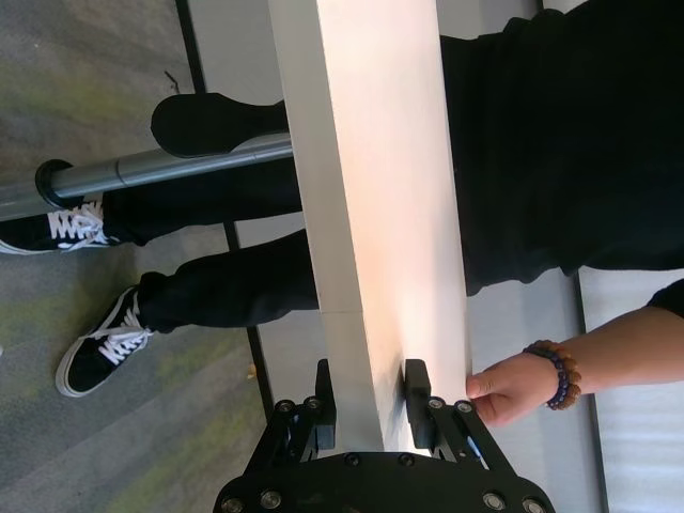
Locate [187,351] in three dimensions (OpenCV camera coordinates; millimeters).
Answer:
(-420, 251, 1145)

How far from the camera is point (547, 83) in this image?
0.46m

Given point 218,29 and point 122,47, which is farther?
point 218,29

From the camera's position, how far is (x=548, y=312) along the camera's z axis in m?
1.10

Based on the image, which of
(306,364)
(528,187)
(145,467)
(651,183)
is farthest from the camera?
(306,364)

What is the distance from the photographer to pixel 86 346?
32.91 inches

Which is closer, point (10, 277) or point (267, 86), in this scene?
point (10, 277)

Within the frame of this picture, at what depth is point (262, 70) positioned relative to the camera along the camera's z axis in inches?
50.14

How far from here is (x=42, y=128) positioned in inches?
33.41

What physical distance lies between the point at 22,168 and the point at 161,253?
369 mm

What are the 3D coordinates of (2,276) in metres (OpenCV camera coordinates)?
(-0.607, 0.031, 0.746)

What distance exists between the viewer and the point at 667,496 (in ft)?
3.50

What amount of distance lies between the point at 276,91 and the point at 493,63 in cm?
90.5

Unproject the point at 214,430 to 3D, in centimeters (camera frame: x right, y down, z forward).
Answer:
(-36.6, 49.1, 120.2)

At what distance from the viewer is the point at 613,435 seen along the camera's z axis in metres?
1.09

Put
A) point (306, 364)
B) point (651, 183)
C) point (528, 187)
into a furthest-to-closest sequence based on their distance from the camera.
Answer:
point (306, 364) > point (528, 187) > point (651, 183)

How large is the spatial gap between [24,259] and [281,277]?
49.3 centimetres

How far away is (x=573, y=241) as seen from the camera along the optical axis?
0.50 meters

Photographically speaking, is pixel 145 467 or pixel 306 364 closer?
pixel 145 467

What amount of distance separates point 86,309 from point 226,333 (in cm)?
47.3

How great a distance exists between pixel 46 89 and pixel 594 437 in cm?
155.0

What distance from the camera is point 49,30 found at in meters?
0.89

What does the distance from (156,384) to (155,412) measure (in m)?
0.07
